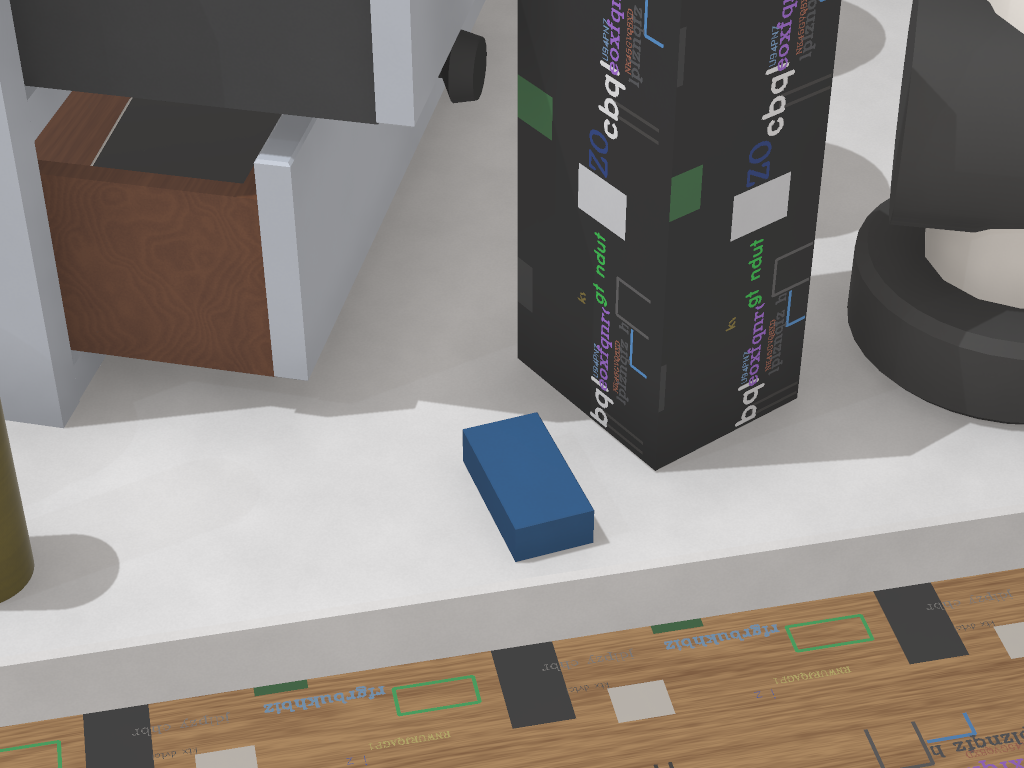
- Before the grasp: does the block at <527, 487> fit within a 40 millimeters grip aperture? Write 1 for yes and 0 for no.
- 1
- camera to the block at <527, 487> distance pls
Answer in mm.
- approximately 645 millimeters
